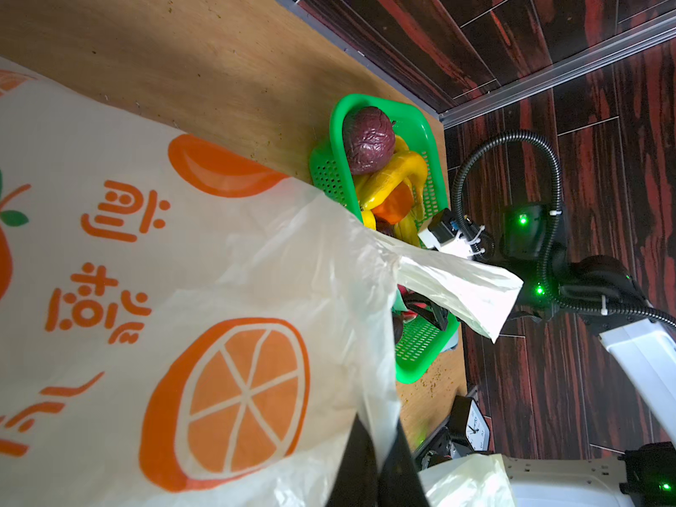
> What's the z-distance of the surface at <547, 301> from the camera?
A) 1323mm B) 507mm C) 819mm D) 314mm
D)
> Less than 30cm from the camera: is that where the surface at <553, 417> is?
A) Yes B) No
B)
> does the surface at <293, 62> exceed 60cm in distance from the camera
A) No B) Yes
A)
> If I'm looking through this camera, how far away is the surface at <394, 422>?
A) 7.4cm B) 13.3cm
A)
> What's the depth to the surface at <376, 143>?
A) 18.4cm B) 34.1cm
B)
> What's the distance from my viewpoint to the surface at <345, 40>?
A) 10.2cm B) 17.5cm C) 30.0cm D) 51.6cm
D)
